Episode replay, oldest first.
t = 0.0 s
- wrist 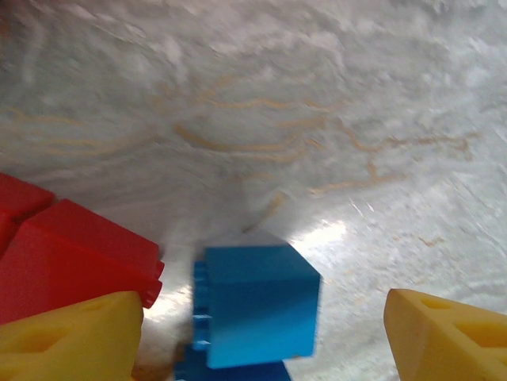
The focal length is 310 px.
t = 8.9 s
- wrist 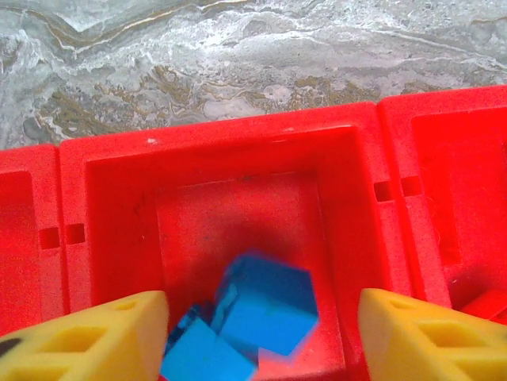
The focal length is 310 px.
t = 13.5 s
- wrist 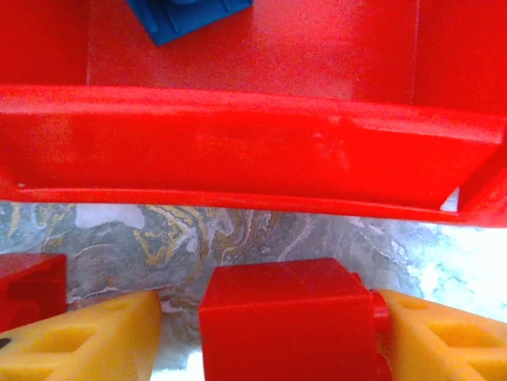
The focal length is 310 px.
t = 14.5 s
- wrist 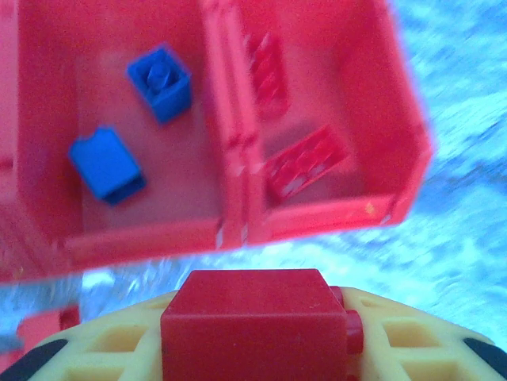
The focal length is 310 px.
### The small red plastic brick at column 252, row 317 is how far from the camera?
Approx. 58 mm

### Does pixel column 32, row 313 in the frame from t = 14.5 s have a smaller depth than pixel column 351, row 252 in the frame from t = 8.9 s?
No

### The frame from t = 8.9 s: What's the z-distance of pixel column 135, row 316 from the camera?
Approx. 73 mm

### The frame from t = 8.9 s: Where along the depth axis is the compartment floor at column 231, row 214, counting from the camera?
Approx. 186 mm

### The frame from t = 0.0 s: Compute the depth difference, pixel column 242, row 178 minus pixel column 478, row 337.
Approx. 57 mm

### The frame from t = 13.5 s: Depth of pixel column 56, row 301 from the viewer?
Approx. 93 mm

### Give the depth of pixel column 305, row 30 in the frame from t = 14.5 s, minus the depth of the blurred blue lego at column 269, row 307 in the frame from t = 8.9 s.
129 mm

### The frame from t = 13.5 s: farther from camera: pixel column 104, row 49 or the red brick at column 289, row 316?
Pixel column 104, row 49

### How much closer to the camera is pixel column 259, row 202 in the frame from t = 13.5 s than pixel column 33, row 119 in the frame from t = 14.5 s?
109 mm

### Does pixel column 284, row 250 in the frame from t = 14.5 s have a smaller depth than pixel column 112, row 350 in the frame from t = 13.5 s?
No

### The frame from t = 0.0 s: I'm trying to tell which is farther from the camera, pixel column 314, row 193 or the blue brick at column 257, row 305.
Pixel column 314, row 193

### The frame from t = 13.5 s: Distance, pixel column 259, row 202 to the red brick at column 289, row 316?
Approx. 26 mm

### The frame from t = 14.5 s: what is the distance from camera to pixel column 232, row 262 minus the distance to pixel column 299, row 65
Approx. -41 mm

